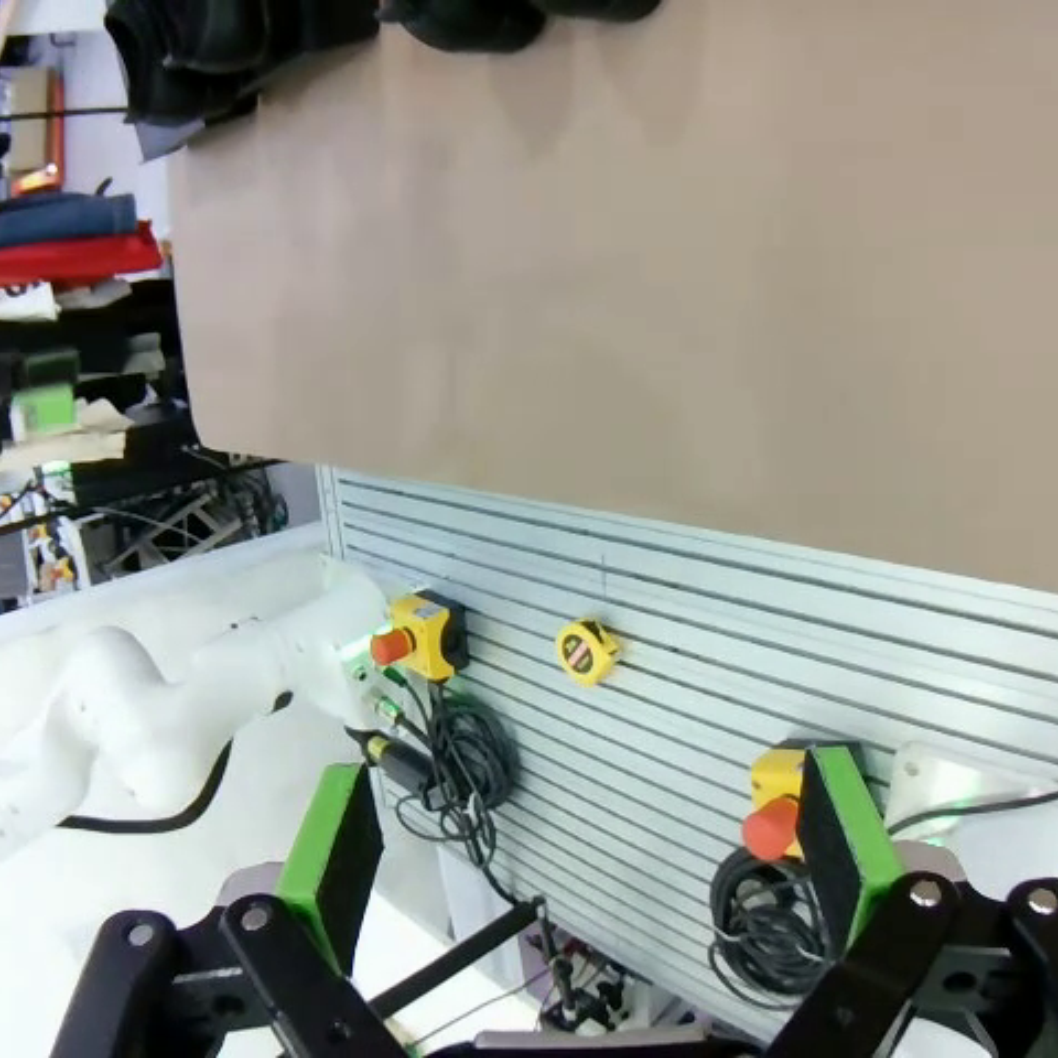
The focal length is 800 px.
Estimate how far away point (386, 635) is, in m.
0.87
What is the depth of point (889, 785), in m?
0.56
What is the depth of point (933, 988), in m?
0.09
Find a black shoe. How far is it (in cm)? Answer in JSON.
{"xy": [494, 34], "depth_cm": 41.4}
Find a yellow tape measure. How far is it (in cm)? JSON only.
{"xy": [587, 651], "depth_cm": 74.0}
